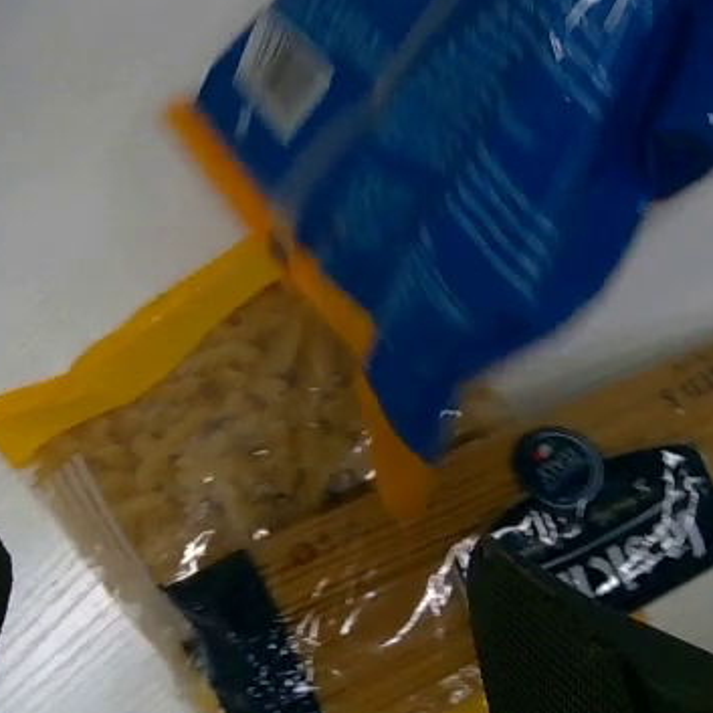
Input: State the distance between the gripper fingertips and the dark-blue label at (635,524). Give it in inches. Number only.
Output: 7.4
